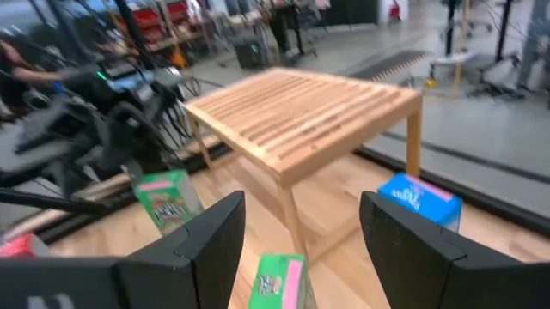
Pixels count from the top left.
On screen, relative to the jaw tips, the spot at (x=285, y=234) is lower.
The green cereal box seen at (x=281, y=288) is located 16.0 cm from the end effector's fingertips.
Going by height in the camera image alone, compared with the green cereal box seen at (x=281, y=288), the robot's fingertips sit higher.
